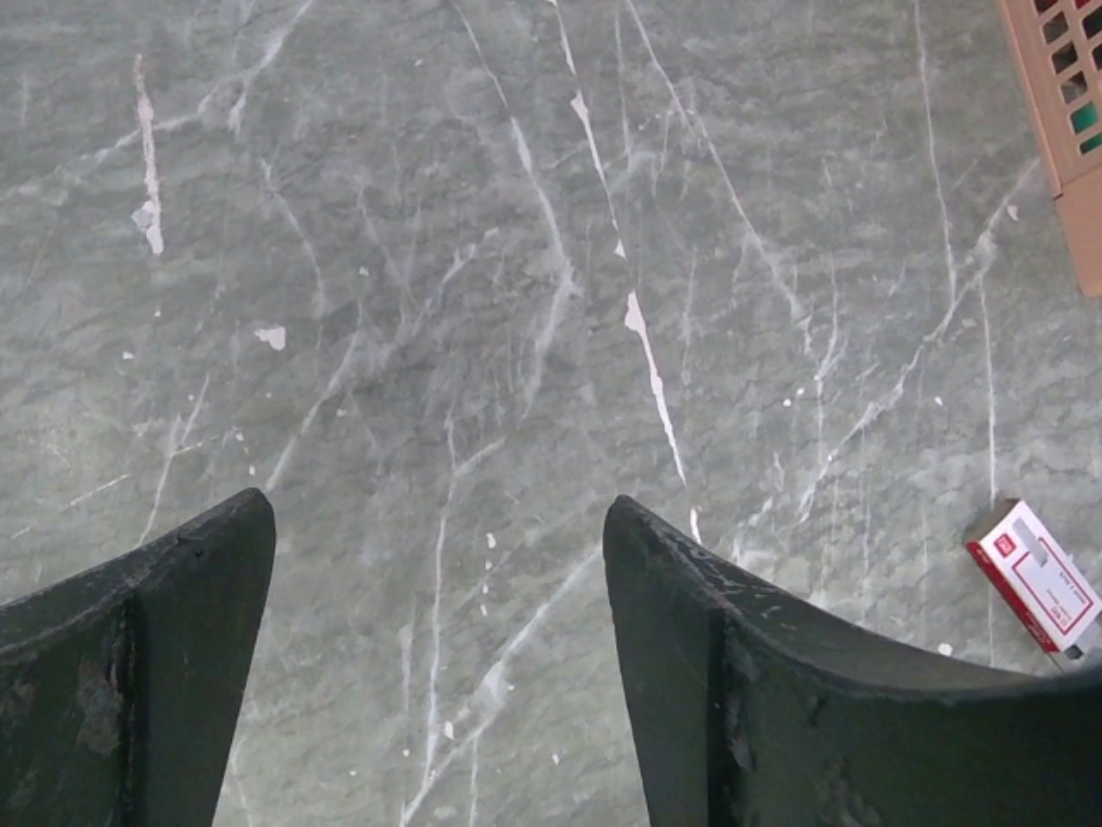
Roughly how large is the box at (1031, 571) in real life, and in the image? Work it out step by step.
Physical size: about 7.3 cm
Opposite edges: (990, 517), (1082, 636)
Apparent size = sqrt((1082 - 990)^2 + (636 - 517)^2) = 150 px
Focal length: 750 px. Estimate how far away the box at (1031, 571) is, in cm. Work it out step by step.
Depth = focal length * physical size / apparent size = 750 * 7.3 / 150 = 36.5 cm
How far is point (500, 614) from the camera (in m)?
0.332
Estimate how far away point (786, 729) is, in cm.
6.6
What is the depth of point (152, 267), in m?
0.337
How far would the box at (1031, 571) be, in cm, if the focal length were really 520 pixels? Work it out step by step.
Depth = focal length * physical size / apparent size = 520 * 7.3 / 150 = 25.3 cm
